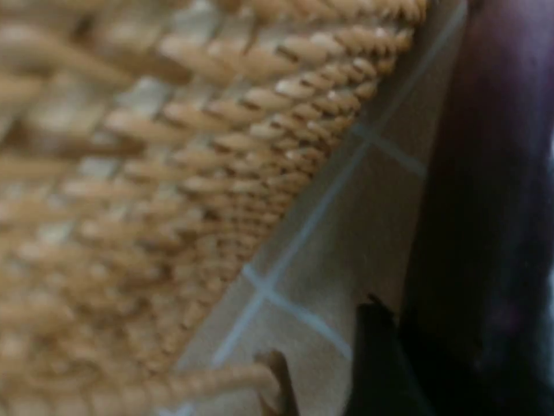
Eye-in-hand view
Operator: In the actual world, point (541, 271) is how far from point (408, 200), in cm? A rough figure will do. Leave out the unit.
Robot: 5
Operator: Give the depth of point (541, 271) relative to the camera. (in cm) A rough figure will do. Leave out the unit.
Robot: 8
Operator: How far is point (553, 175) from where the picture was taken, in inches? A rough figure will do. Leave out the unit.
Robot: 3
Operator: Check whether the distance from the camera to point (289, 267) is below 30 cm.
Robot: yes
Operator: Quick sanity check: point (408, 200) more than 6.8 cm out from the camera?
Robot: yes
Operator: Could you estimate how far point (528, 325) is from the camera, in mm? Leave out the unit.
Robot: 85
